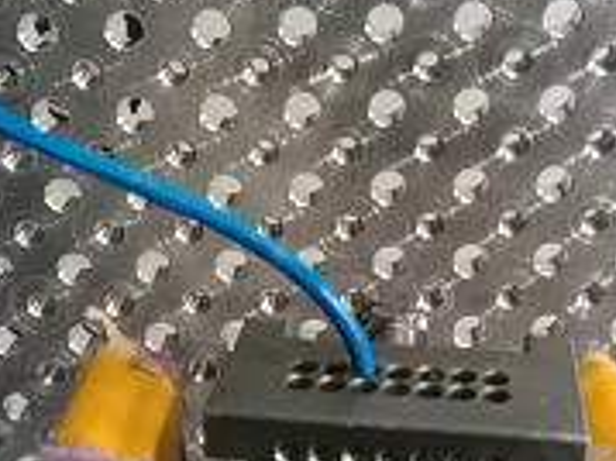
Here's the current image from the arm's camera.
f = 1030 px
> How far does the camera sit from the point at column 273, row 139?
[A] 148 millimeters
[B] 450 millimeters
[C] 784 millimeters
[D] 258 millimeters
D
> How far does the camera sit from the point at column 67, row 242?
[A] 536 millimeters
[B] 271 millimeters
B
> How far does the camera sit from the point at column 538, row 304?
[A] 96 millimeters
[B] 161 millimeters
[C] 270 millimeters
C
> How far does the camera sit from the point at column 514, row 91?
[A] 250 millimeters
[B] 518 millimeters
A
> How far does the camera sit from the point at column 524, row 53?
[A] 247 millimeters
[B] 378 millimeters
A
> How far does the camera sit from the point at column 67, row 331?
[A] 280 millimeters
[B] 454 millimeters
A
